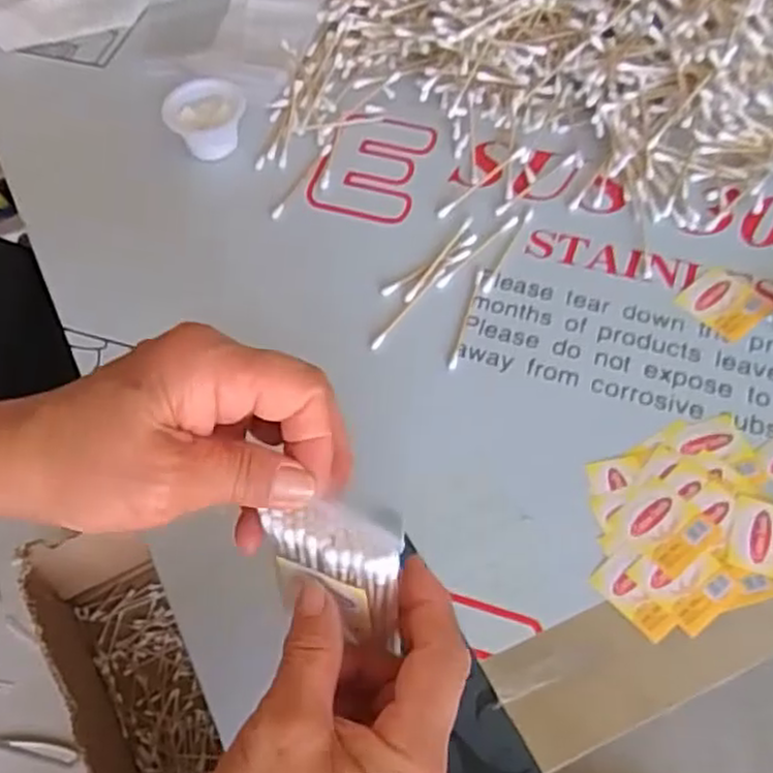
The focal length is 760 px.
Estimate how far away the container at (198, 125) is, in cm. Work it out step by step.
Edge pixels: (161, 112), (244, 112)
Actual size ≈ 5.7 cm
Size in pixels = 244 - 161 = 83 px
Distance from the camera = focal length · actual size / size in pixels = 760 · 5.7 / 83 = 52.2 cm
